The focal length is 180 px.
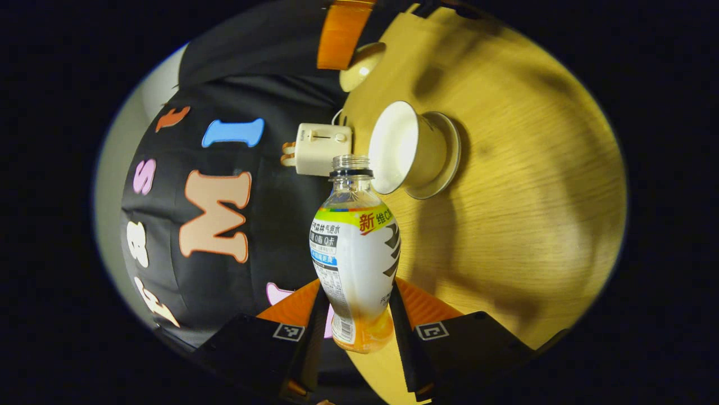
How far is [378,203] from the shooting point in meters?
0.102

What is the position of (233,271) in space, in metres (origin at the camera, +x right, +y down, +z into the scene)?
(-0.424, 0.250, 0.467)

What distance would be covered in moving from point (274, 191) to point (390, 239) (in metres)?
0.572

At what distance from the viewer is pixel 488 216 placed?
0.352ft

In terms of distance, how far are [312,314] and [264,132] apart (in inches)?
29.05

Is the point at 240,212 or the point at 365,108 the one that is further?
the point at 240,212

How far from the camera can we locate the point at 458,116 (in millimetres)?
129

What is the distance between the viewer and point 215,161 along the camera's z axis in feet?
1.640

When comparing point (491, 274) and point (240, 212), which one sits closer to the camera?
point (491, 274)

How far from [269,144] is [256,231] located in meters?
0.371

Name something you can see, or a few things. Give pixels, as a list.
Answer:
- water bottle [354, 253]
- teacup [401, 147]

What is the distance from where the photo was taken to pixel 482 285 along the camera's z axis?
0.101 meters

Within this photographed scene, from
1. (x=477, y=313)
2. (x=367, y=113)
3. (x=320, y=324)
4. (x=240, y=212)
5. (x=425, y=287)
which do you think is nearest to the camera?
(x=477, y=313)

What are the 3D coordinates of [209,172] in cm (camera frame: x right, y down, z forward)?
(-54.7, -14.4, 48.1)

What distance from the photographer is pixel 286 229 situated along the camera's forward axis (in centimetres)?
56.6

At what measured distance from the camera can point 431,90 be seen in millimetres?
156

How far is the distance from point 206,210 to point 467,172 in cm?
70.1

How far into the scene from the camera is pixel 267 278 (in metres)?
0.506
